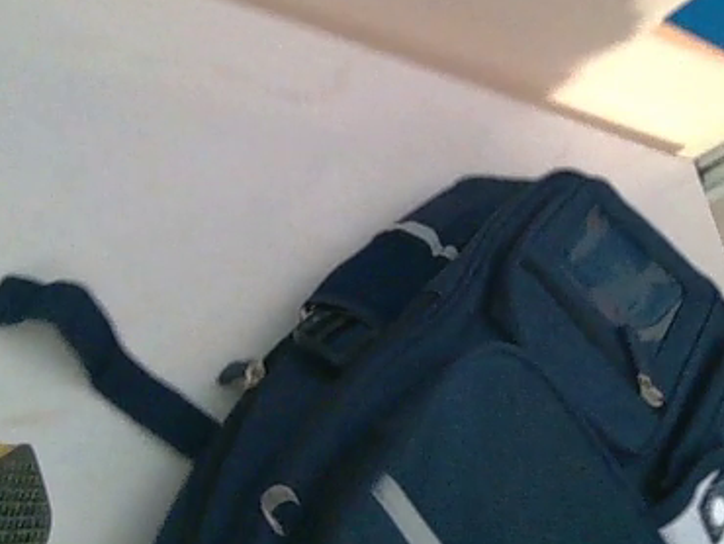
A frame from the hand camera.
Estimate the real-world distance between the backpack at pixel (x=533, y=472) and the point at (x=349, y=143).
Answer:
Looks like 261mm.
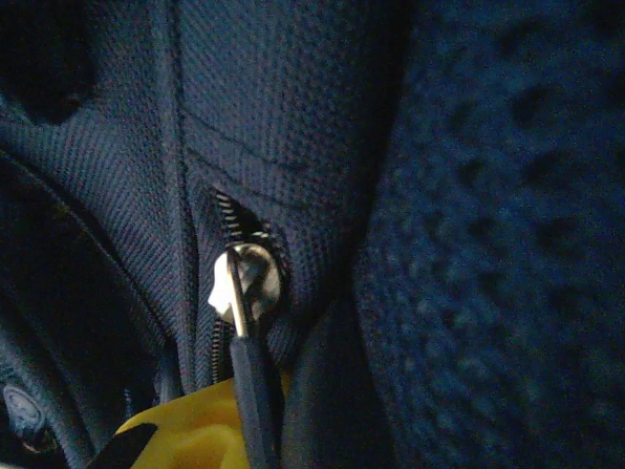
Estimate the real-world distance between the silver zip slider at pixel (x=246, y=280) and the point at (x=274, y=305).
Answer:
Looks like 8mm.
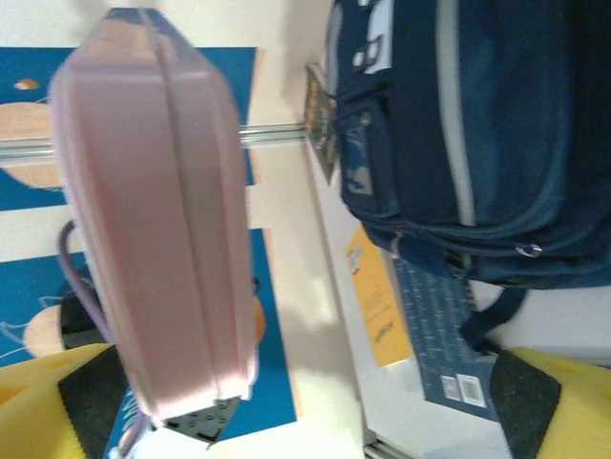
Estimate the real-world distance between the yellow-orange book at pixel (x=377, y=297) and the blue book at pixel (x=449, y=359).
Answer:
Looks like 166mm.
